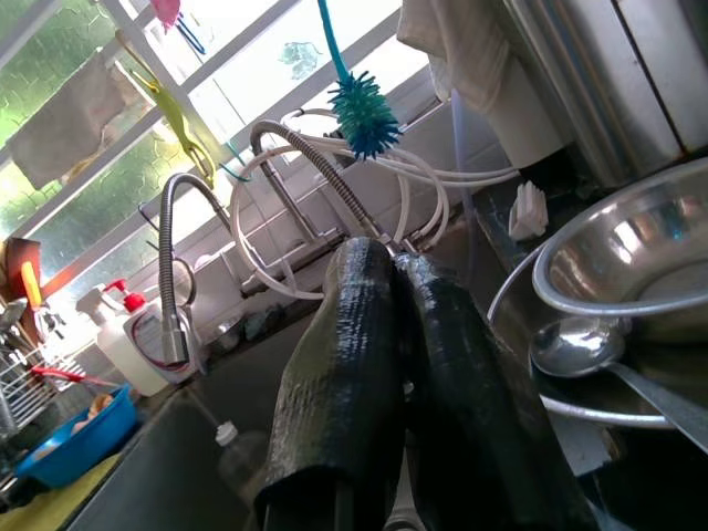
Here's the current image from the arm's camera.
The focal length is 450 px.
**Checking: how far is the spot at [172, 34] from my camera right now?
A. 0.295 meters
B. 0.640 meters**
B

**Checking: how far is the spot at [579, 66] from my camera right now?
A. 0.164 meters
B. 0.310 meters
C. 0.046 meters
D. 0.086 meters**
B

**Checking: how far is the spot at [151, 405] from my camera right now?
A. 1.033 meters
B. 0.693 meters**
B

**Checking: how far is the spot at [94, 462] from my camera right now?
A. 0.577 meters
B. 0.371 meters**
A

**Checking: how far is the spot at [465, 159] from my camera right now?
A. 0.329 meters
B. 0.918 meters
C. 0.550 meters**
C

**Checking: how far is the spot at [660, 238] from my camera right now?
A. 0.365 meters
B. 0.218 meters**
B

